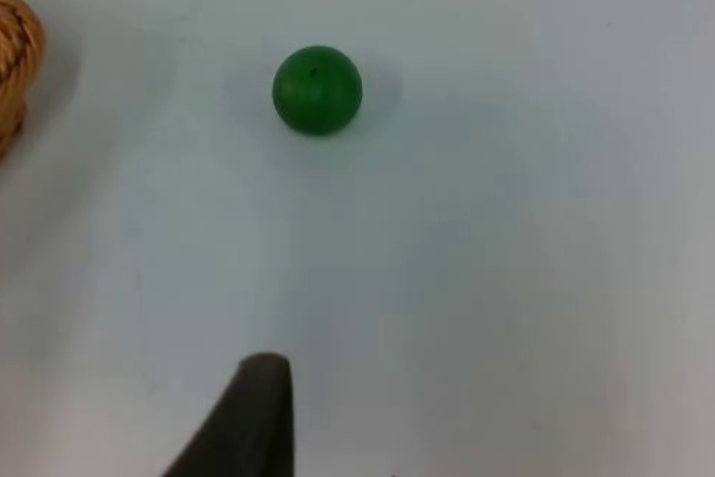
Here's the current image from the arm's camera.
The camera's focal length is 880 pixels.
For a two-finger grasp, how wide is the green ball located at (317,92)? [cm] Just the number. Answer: 4.4
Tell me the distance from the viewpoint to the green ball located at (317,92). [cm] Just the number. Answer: 42.3
